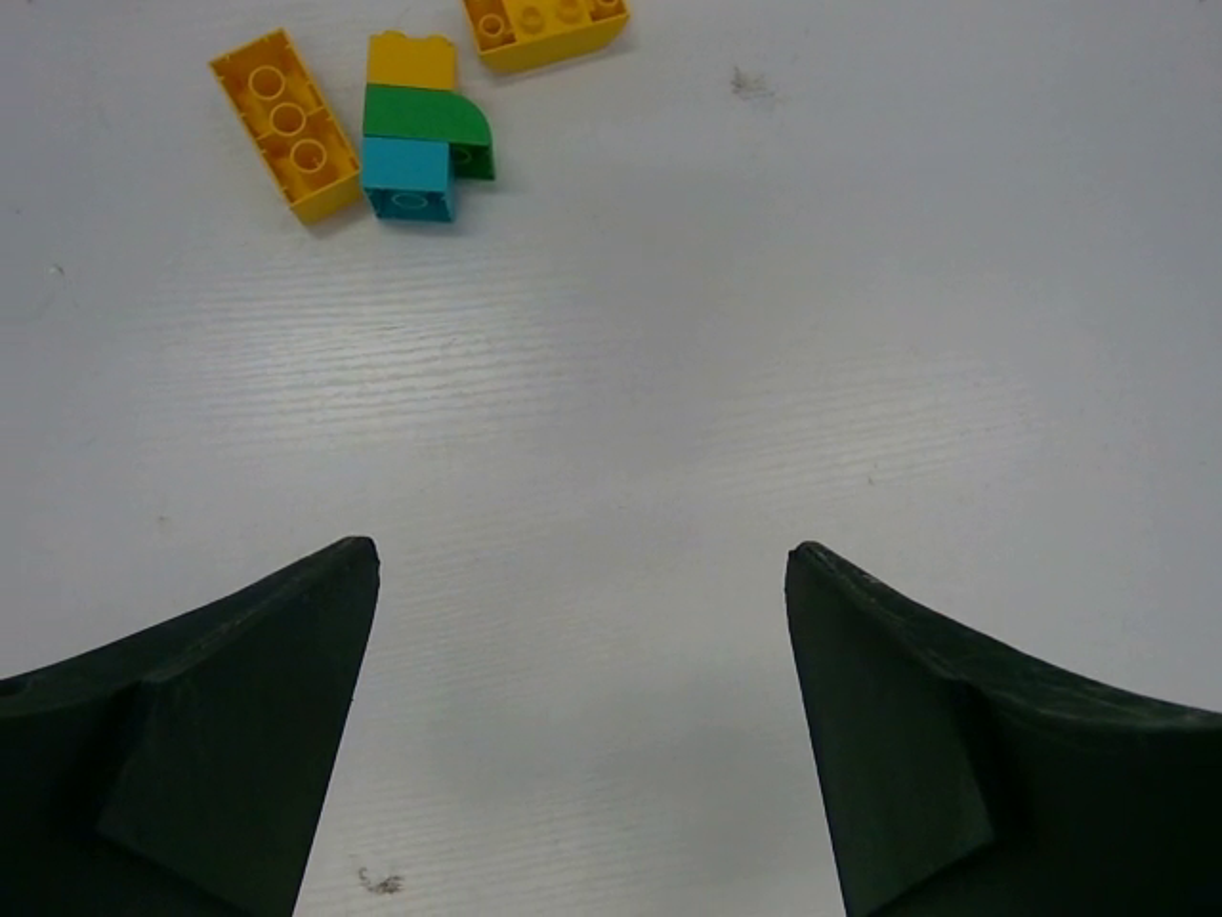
The image puts the orange lego at (298, 138) at a depth of 278 mm.
The physical width of the orange lego at (298, 138) comes out to 31 mm.
At full length, the orange lego at (298, 138) measures close to 66 mm.
